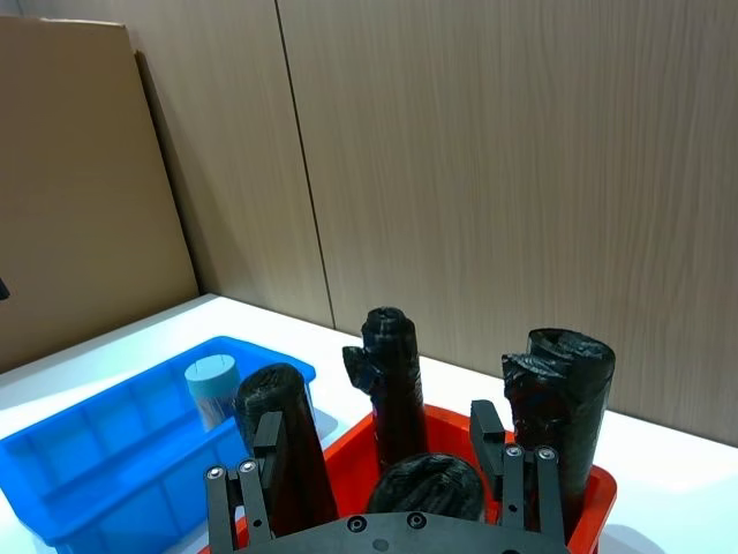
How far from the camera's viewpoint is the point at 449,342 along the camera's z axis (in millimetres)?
554

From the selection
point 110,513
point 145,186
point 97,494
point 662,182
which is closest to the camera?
point 110,513

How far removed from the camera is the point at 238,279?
2.816 ft

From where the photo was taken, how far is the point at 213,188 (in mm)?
806

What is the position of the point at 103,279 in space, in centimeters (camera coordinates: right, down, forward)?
(-48.2, 0.4, 82.4)

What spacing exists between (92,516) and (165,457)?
6.50 inches

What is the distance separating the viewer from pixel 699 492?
34.0 cm

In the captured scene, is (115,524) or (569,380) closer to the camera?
(569,380)

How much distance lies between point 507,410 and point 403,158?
29.3 cm

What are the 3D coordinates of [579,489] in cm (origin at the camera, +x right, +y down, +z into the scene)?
(11.9, 11.9, 25.2)

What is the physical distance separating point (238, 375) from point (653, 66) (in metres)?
0.443

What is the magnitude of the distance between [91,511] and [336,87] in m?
0.478

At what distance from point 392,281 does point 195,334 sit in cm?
38.1

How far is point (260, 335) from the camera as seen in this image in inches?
28.40

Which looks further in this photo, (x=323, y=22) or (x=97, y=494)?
(x=323, y=22)

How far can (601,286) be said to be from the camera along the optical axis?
0.407 m

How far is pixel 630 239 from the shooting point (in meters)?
0.378

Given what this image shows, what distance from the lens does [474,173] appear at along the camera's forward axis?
456 millimetres

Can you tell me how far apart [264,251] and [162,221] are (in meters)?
0.269

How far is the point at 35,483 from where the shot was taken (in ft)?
1.366

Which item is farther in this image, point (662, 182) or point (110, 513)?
point (662, 182)

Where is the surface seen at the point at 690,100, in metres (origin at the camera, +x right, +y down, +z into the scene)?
(0.231, -0.126, 0.321)

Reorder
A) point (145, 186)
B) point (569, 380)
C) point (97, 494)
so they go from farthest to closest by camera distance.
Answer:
point (145, 186) → point (97, 494) → point (569, 380)
